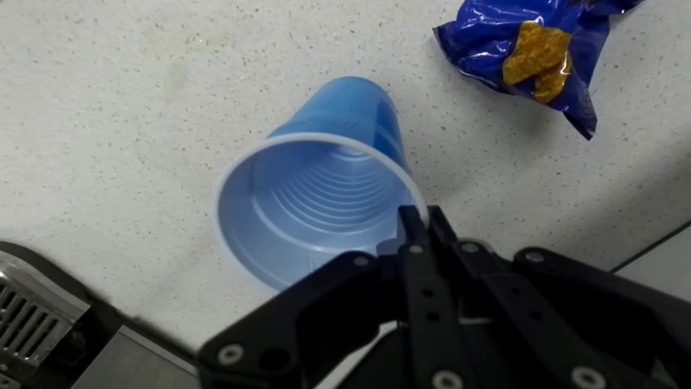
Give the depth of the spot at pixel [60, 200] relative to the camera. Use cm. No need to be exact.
The distance between the lens and the spot at pixel [60, 200] is 37 cm.
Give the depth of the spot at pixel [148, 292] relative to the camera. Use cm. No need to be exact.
The distance between the lens and the spot at pixel [148, 292] is 43 cm.
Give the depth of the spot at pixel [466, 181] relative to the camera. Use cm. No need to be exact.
The distance between the lens and the spot at pixel [466, 181] is 34 cm.
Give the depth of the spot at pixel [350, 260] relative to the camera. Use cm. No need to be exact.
The distance between the lens and the spot at pixel [350, 260] is 12 cm.
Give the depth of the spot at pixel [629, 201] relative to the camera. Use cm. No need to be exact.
The distance between the lens and the spot at pixel [629, 201] is 34 cm.
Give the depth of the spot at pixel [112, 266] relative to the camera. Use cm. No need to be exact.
The distance between the lens and the spot at pixel [112, 266] is 41 cm.
